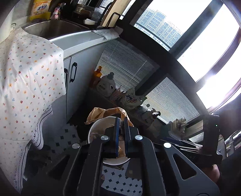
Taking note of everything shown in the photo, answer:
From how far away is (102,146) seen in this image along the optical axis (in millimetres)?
69

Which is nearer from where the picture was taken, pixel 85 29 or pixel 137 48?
pixel 85 29

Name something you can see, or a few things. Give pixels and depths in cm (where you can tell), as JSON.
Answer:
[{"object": "crumpled brown paper bag", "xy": [105, 113]}, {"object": "white bin", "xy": [90, 132], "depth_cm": 36.4}]

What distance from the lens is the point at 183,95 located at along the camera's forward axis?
747 mm

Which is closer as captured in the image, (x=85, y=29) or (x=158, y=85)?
(x=85, y=29)

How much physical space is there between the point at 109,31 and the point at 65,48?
41.3 centimetres

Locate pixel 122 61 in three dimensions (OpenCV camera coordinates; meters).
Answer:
(0.019, -0.297, 0.749)

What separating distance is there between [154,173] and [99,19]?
1.850 ft

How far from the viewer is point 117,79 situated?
878mm

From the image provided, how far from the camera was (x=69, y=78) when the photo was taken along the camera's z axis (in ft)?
1.319

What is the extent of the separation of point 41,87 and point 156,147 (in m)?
0.285

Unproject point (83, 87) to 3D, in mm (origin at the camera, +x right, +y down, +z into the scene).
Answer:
(-300, -73, 718)

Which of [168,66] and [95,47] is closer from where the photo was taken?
[95,47]

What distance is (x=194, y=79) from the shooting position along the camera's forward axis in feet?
2.032

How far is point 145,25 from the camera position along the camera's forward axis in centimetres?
51.4

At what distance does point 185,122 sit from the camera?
2.991 ft

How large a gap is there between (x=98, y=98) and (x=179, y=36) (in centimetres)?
94.4

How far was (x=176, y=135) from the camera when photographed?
2.844ft
